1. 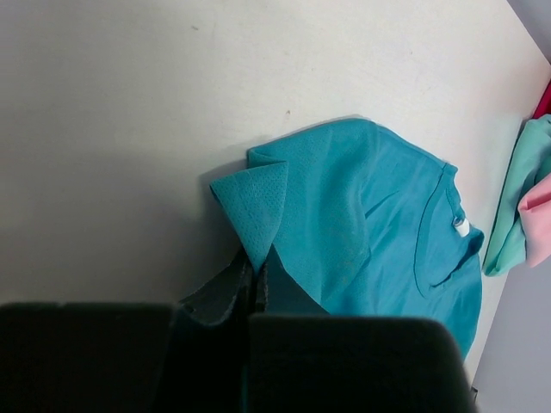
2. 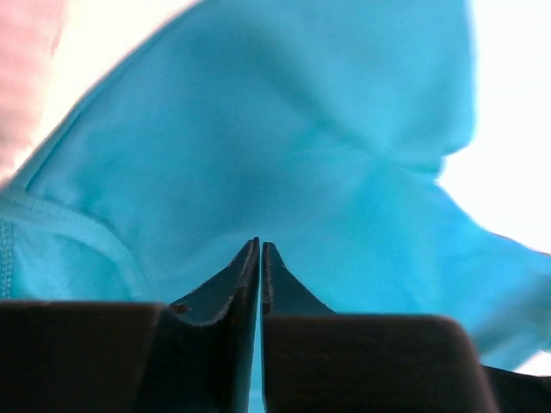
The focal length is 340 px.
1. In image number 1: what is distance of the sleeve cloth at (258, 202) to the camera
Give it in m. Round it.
0.13 m
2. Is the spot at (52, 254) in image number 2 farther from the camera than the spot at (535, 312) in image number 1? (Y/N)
N
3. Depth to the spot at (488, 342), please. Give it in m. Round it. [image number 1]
0.79 m
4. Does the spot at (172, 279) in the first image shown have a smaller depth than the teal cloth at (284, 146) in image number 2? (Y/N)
Y
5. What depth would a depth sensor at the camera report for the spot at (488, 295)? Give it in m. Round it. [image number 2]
0.35 m
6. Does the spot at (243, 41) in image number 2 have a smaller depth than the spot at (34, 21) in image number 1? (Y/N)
N
